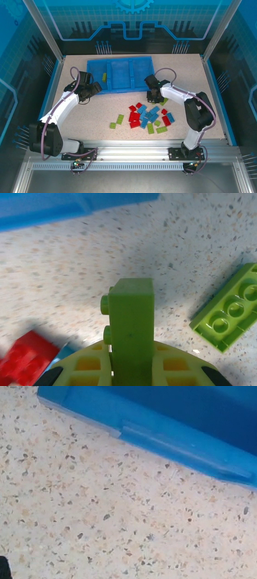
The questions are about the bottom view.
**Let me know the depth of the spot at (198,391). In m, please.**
Around 0.223 metres.

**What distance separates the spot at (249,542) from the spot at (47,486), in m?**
Around 0.138 metres.

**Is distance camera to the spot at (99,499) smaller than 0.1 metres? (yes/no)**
No.

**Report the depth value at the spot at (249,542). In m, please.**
Around 0.243 metres.

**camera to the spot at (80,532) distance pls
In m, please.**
Around 0.219 metres.

